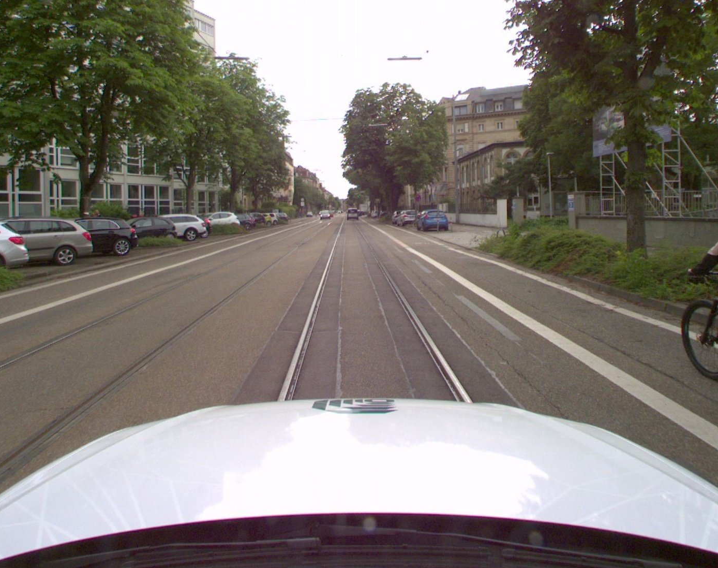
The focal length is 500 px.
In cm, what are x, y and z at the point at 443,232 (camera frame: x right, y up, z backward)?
(528, 325, -3121)

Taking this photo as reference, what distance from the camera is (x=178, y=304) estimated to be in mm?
8402

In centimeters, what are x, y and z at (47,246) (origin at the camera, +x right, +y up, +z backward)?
(-936, 114, -1485)

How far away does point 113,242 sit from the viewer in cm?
1814

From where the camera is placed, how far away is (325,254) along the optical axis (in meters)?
17.0

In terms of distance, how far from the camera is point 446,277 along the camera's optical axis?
11223 mm

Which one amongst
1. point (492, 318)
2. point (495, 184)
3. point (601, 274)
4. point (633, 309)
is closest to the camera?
point (492, 318)

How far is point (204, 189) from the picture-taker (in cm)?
5936

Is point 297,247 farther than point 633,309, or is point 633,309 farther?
point 297,247

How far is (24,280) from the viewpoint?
1183 centimetres

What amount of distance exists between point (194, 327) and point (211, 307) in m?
1.41

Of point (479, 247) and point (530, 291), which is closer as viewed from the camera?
point (530, 291)

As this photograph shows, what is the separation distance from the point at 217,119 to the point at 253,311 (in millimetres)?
32165

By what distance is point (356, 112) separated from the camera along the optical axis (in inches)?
2148

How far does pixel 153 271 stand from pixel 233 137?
2494 centimetres

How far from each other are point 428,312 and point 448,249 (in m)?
12.5

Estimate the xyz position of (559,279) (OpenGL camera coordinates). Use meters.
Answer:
(4.38, 0.14, -11.14)

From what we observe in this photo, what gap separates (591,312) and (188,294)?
269 inches

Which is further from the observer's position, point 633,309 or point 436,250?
point 436,250

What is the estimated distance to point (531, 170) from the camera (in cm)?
4349

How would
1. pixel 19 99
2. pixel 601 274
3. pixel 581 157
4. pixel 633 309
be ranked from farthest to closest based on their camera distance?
pixel 581 157, pixel 19 99, pixel 601 274, pixel 633 309

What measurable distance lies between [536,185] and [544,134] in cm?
1066

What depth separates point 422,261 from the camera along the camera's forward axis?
14.2 m
